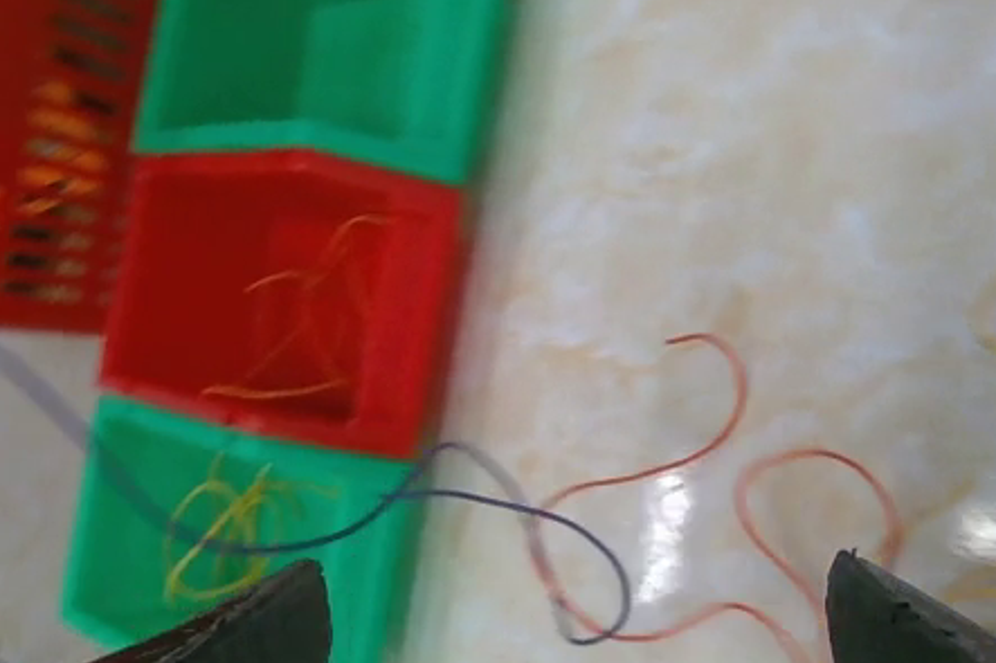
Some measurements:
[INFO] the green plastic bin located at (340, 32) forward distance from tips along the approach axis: 40.0 centimeters
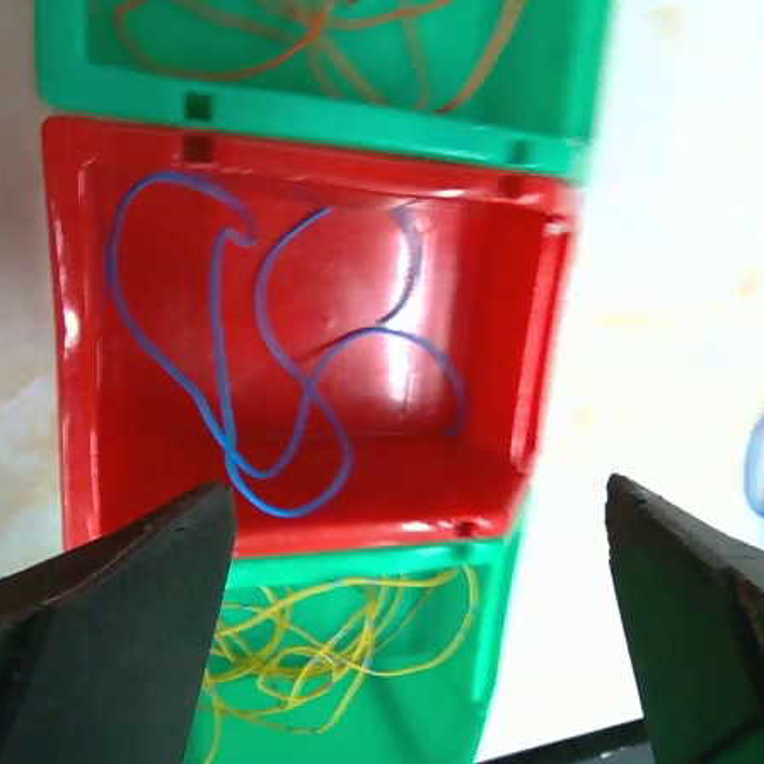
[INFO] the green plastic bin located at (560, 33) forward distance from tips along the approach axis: 16.4 centimeters
